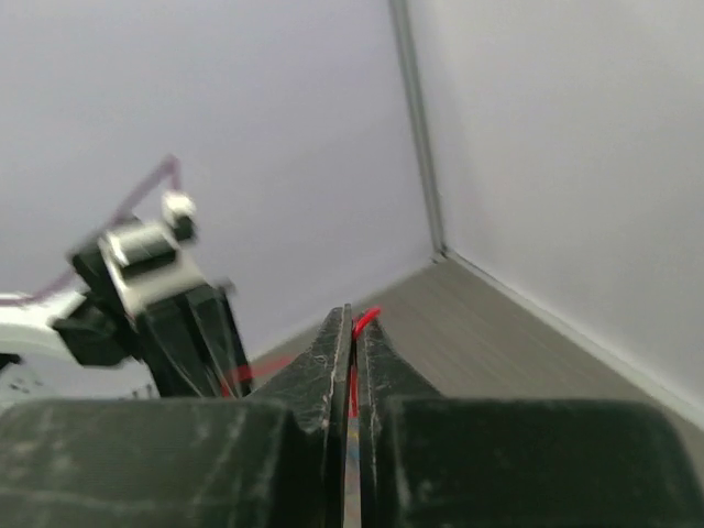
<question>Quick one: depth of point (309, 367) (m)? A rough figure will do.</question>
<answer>0.10 metres</answer>
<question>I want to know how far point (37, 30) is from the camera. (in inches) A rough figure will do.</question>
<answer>27 inches</answer>
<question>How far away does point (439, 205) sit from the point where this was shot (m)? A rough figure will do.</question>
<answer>1.13 metres</answer>
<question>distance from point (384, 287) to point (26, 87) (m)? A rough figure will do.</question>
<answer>0.74 metres</answer>
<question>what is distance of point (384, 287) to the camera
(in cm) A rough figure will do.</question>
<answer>109 centimetres</answer>
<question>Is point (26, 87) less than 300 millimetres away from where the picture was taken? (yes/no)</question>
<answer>no</answer>
